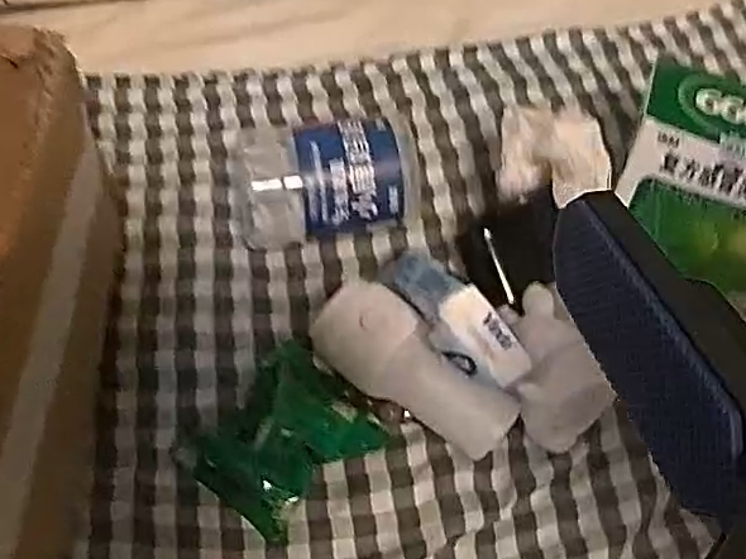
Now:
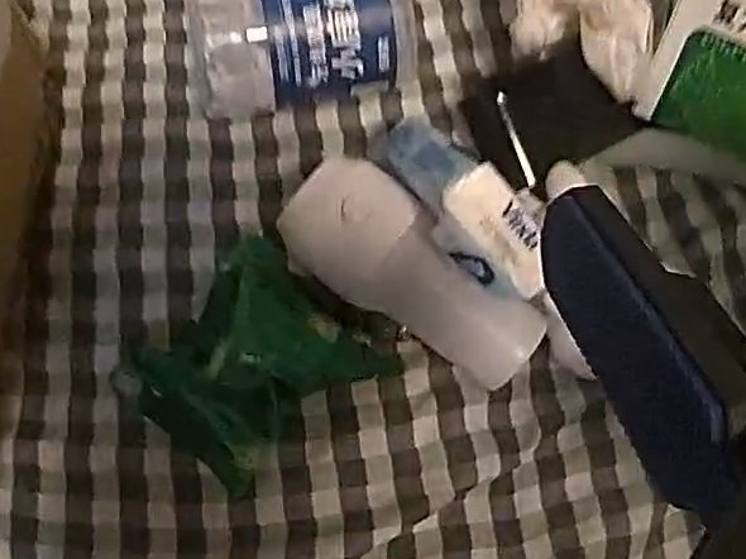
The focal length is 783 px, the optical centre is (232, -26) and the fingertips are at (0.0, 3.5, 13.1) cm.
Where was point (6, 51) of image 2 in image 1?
[98, 198]
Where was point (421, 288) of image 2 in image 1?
[421, 381]
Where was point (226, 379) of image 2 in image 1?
[269, 448]
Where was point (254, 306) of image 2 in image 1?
[289, 394]
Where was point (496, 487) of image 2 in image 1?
[480, 536]
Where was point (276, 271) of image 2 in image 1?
[306, 367]
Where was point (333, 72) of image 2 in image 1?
[352, 213]
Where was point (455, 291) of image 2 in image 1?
[447, 383]
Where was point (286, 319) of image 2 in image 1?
[315, 404]
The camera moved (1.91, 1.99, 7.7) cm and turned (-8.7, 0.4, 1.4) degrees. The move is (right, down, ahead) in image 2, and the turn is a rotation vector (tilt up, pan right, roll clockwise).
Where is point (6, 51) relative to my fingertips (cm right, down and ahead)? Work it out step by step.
In image 1: (98, 198)
Lens distortion: small
Without the rotation = (98, 198) rotated by (8.7, -0.4, -1.4) degrees = (101, 77)
Disparity in x = 101 − 6 = 95 px
Pixels from centre = 101 − 232 = -131 px
Depth = (focal length × move right − pixels from centre × move ahead) / disparity = (783 × 1.91 − (-131) × 7.7) / 95 = (1495.53 − (-1008.7)) / 95 = 2504.23 / 95 = 26.4 cm
Right of the camera ≈ -7.8 cm
Down from the camera ≈ 2.7 cm
Offset = (right, down, depth) − fingertips = (-7.8, 2.7, 26.4) − (0.0, 3.5, 13.1) = (-7.8, -0.8, 13.3) cm
Between the fingers? no
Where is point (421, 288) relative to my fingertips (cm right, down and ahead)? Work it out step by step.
In image 1: (421, 381)
Lens distortion: too large to triangulate
Estimated depth ≈ 23.7 cm
Right of the camera ≈ 6.2 cm
Down from the camera ≈ 10.3 cm
Offset = (right, down, depth) − fingertips = (6.2, 10.3, 23.7) − (0.0, 3.5, 13.1) = (6.2, 6.8, 10.6) cm
Between the fingers? no
